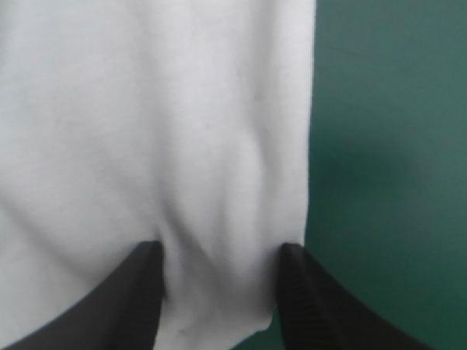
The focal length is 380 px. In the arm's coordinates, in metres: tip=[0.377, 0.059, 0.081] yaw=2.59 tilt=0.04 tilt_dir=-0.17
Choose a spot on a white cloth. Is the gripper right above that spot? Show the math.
White cloth: pixel (129, 123)
Going straight down, the gripper lands at: (220, 269)
Gap right in the picture ≈ -0.027 m
Gap up in the picture ≈ 0.047 m
Picture right, in the arm's axes = (cos(yaw), sin(yaw)) = (cos(2.59), sin(2.59)) = (-0.852, 0.524)
Picture up, in the arm's axes = (-sin(yaw), cos(yaw)) = (-0.524, -0.852)
Move = gap right × picture right + gap up × picture up = -0.027 × (-0.852, 0.524) + 0.047 × (-0.524, -0.852) = (-0.002, -0.054) m
Goal = tip + move = (0.377, 0.059) + (-0.002, -0.054) = (0.375, 0.005) m
Distance to move = √((-0.002)² + (-0.054)²) = 0.054 m
Lined up (within 0.02 m)? 0.054 ≥ 0.02, so no
